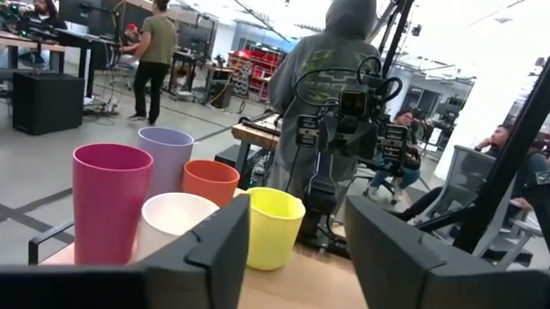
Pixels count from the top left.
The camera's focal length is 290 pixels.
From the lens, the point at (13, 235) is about 65 in away.
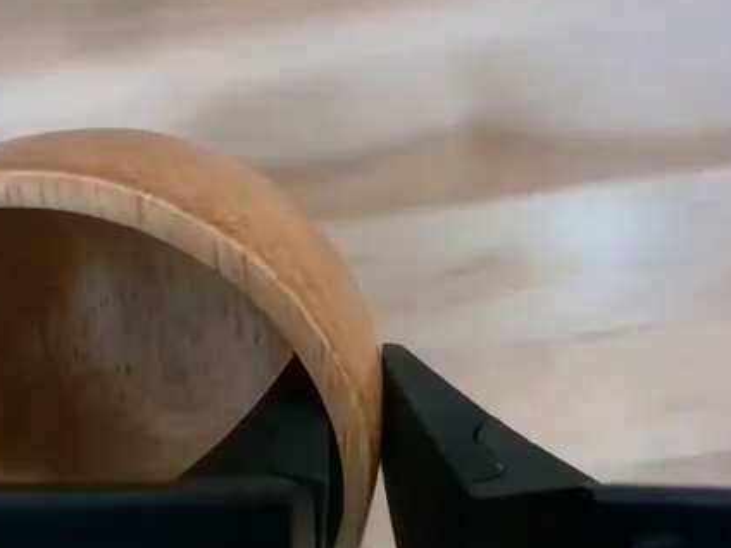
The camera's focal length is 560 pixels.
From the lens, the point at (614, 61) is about 6 in away.
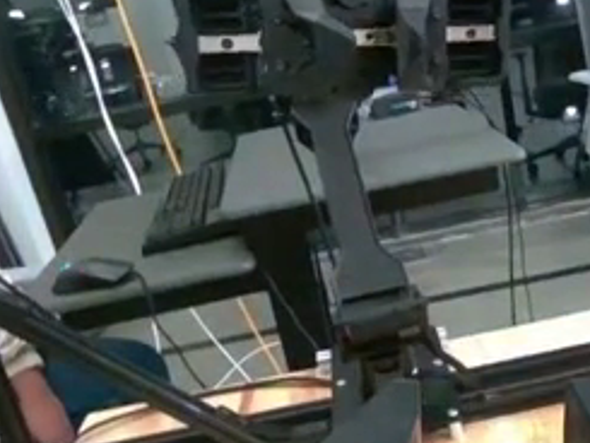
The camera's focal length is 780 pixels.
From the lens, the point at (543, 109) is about 150 in away.
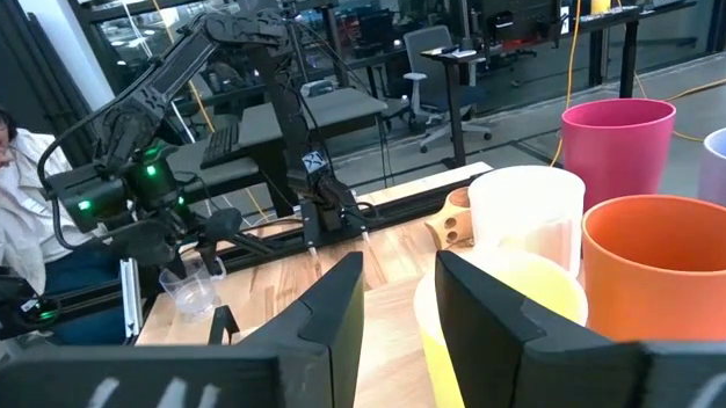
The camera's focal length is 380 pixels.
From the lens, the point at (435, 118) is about 145 in away.
